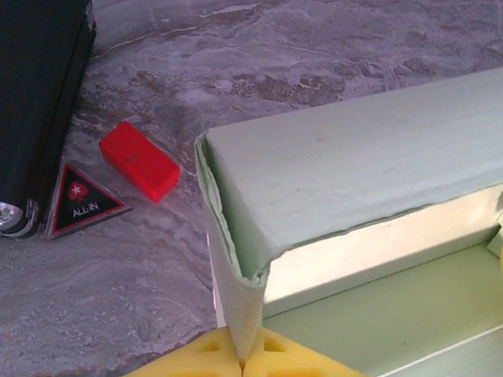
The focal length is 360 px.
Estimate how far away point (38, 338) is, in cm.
25.9
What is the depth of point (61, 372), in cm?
25.6
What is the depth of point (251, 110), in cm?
34.1
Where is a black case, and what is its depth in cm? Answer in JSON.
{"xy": [14, 56], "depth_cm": 23.9}
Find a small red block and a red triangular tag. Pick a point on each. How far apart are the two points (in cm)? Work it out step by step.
Small red block: at (127, 149), depth ≈ 27.6 cm
Red triangular tag: at (82, 203), depth ≈ 28.1 cm
Offset in the image plane ≈ 5.6 cm
Depth offset = 28.1 - 27.6 = 0.5 cm
Total distance = √(offset in the image plane² + depth offset²) = √(5.6² + 0.5²) = 5.6 cm
